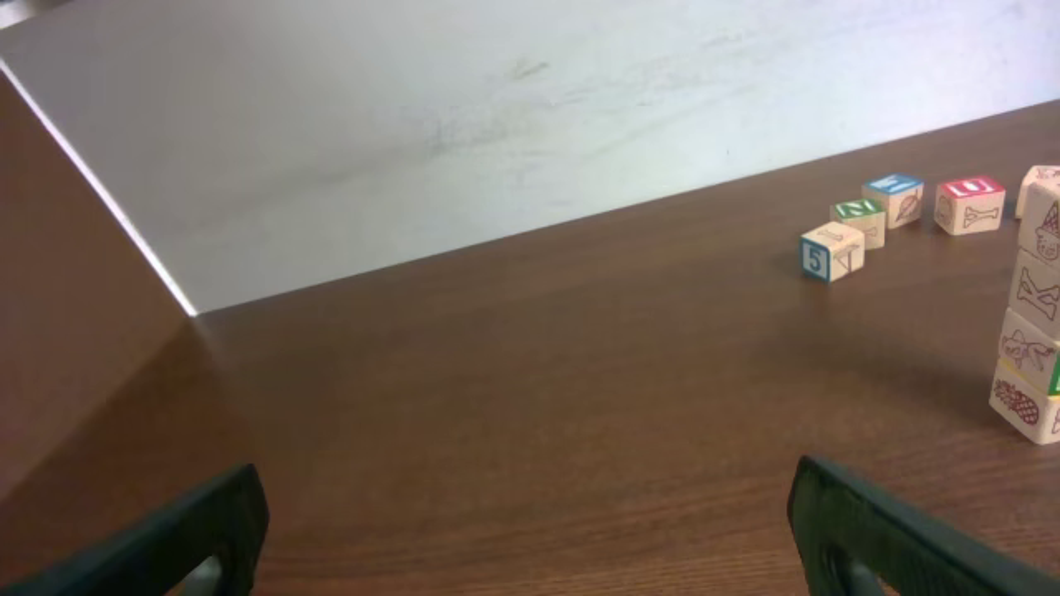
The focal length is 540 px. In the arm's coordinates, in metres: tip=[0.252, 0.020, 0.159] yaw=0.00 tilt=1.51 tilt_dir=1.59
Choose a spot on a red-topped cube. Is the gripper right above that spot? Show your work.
Red-topped cube: pixel (969, 197)
Where the gripper would land: below the picture
Offset right in the picture ~ 0.286 m
Offset up in the picture ~ 0.301 m
Picture right, in the arm's axes = (cos(yaw), sin(yaw)) = (cos(0.00), sin(0.00)) = (1.000, 0.000)
Picture up, in the arm's axes = (-sin(yaw), cos(yaw)) = (0.000, 1.000)
Move = offset right * picture right + offset up * picture up = 0.286 * (1.000, 0.000) + 0.301 * (0.000, 1.000) = (0.286, 0.301) m
New position = tip + move = (0.252, 0.020) + (0.286, 0.301) = (0.538, 0.321) m
Length of the move = sqrt(0.286**2 + 0.301**2) = 0.415 m
Lined up (within 0.02 m)? 0.415 >= 0.02, so no
